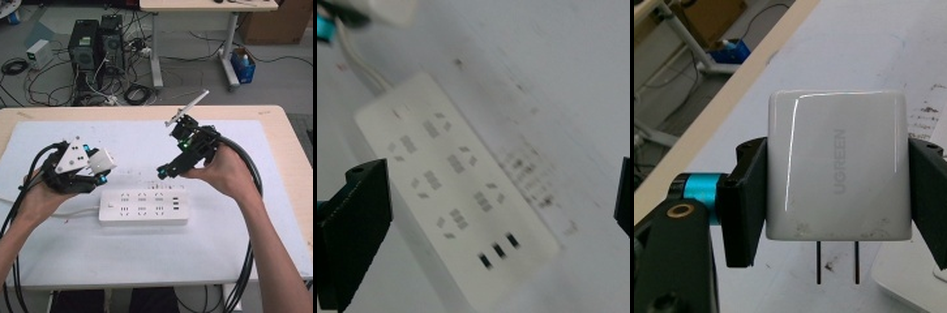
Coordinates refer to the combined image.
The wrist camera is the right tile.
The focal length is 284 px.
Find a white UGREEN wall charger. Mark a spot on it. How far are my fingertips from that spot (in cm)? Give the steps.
Where the fingertips would meet: pixel (835, 175), depth ≈ 11.4 cm
White UGREEN wall charger: pixel (838, 162), depth ≈ 8.8 cm
Ahead = object depth - fingertip depth = 8.8 - 11.4 = -2.6 cm
Right of the fingertips ≈ -0.1 cm
Down from the fingertips ≈ -0.6 cm
Distance = √(ahead² + right² + down²) = √((-2.6)² + (-0.1)² + (-0.6)²) = 2.7 cm
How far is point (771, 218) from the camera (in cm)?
8.9
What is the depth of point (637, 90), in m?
2.102
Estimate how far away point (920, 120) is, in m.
0.281
